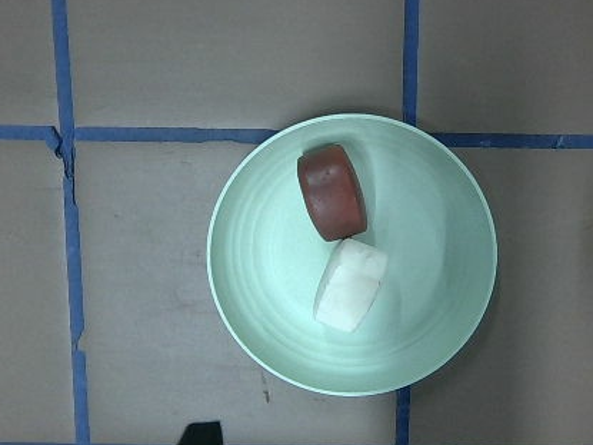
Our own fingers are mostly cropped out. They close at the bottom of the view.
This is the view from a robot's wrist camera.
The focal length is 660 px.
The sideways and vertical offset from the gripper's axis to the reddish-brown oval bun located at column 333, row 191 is 38 mm left and 32 mm up.
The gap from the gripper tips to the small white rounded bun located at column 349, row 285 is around 274 mm.
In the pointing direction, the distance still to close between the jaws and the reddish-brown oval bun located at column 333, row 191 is 277 mm.
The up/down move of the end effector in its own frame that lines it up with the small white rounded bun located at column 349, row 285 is 29 mm down.
